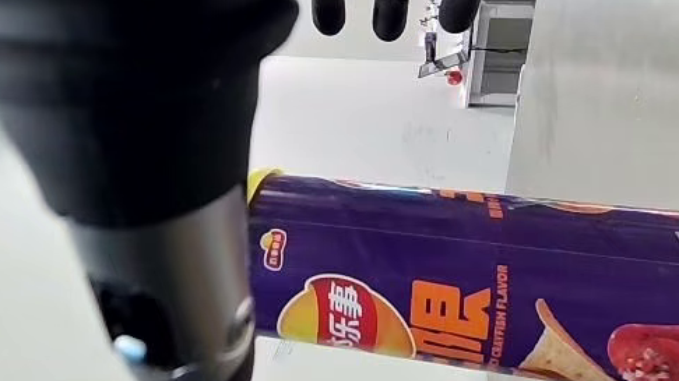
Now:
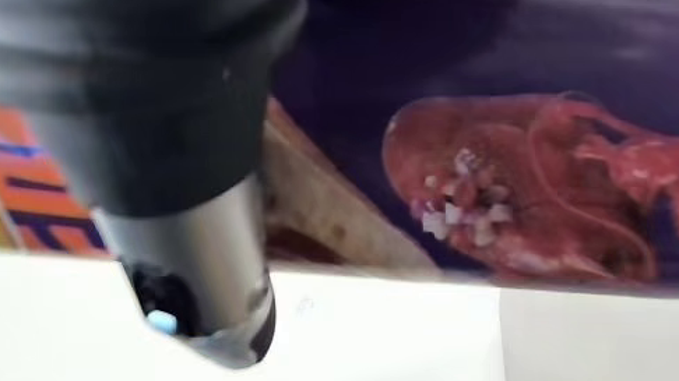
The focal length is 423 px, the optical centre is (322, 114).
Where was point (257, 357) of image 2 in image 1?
on the gripper
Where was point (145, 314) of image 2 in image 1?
on the gripper
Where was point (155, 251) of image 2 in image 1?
on the gripper
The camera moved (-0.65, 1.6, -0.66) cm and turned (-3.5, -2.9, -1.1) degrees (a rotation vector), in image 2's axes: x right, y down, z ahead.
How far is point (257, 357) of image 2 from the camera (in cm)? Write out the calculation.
In image 1: it moves with the camera, so can't triangulate
Depth by eye ≈ 8.6 cm
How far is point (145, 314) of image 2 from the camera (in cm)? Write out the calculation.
In image 1: it moves with the camera, so can't triangulate
Depth by eye ≈ 7.6 cm
